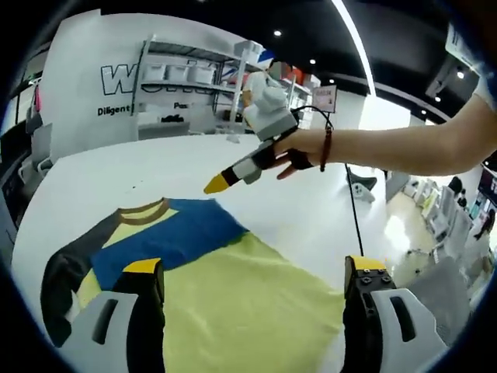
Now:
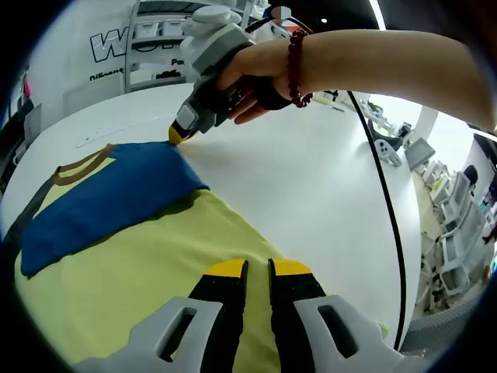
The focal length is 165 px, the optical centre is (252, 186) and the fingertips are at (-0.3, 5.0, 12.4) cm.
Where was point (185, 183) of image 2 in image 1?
[236, 228]
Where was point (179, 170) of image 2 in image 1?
[230, 221]
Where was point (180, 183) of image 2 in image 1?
[233, 228]
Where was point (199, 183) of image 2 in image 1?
[244, 228]
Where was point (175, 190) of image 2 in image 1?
[232, 232]
